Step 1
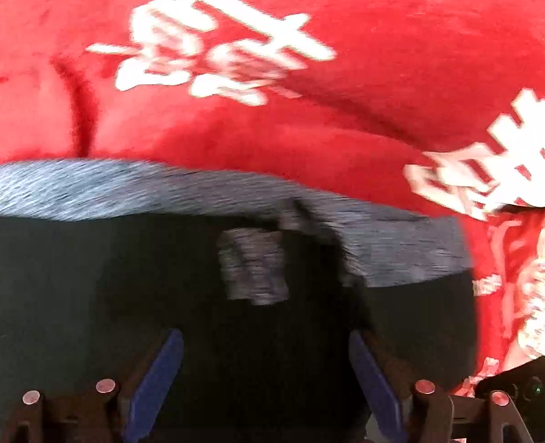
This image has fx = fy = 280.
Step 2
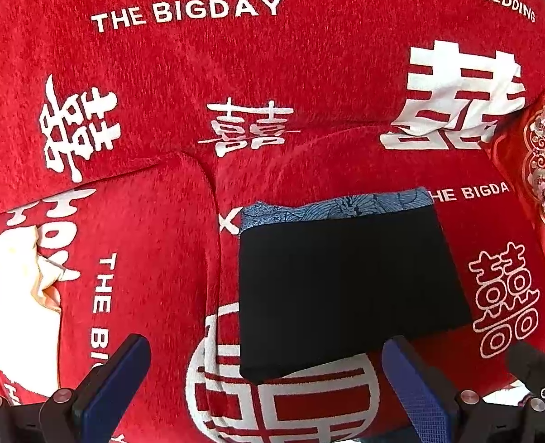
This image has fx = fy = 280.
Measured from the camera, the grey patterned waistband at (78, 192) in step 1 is 12.8cm away.
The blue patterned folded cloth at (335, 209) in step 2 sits 35.1cm from the camera.
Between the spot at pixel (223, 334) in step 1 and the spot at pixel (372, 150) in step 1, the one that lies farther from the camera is the spot at pixel (372, 150) in step 1.
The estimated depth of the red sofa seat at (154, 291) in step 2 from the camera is 38.2cm.
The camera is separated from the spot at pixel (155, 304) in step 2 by 37.2cm.
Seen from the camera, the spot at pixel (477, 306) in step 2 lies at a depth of 33.1cm.
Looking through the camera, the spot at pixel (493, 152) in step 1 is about 26.9cm away.
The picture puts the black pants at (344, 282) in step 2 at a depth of 30.1cm.
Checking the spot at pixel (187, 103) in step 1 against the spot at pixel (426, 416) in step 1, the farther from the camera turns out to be the spot at pixel (187, 103) in step 1.
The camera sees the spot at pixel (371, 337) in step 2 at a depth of 26.8cm.
